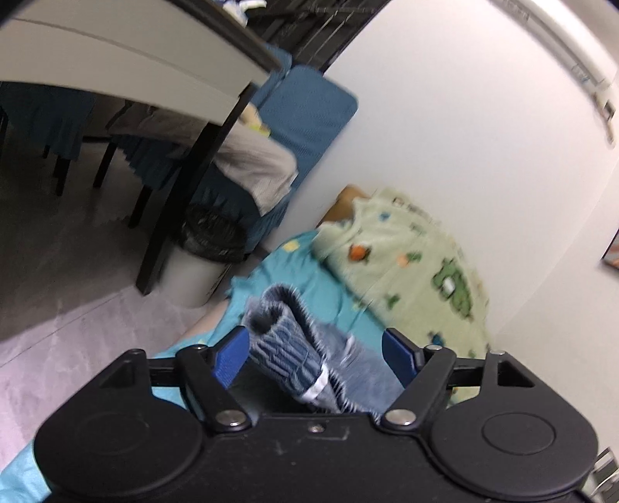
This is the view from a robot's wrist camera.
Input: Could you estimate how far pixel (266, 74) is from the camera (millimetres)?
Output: ~498 mm
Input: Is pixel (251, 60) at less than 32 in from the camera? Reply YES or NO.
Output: YES
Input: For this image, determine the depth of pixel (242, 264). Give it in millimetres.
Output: ~1189 mm
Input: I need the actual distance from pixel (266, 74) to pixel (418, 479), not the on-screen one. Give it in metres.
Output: ~0.645 m
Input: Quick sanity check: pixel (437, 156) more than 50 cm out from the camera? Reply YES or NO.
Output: YES
